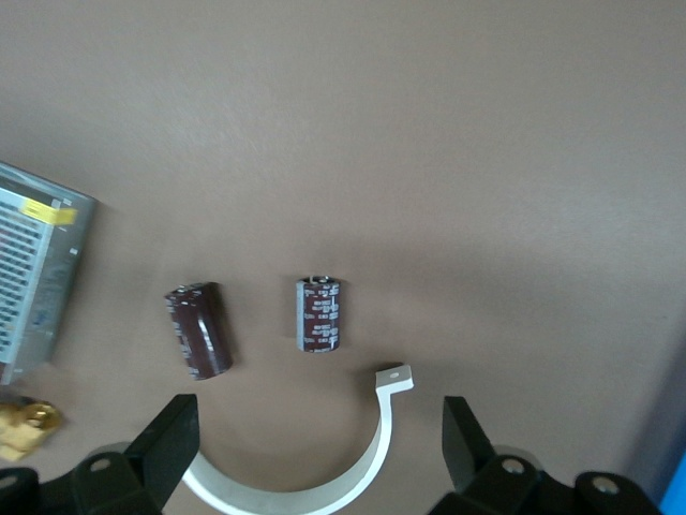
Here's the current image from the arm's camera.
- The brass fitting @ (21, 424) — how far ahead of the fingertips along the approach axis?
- Still 121mm.
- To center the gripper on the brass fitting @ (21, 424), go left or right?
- That's left.
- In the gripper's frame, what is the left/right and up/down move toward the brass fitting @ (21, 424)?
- Move 219mm left and 63mm down.
